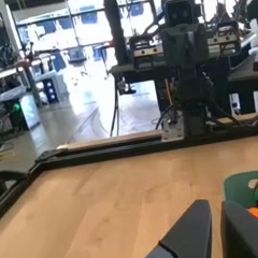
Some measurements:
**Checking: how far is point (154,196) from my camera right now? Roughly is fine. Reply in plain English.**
Close to 0.6 metres.

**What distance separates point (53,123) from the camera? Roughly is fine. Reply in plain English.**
Around 4.3 metres.

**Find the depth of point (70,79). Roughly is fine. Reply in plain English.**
Around 4.8 metres.

